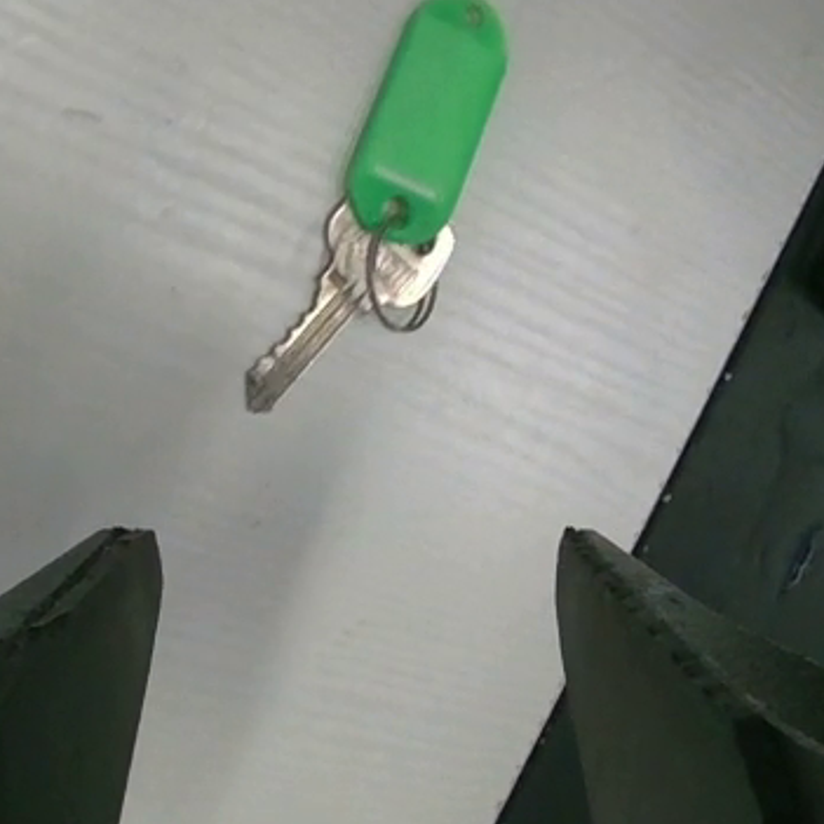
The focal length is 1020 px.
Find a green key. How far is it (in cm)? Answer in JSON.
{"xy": [449, 59], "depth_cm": 19.5}
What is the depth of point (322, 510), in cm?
21.8
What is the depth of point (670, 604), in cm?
11.1
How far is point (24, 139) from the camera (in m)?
0.168
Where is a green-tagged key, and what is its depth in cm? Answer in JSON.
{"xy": [388, 240], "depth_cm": 20.2}
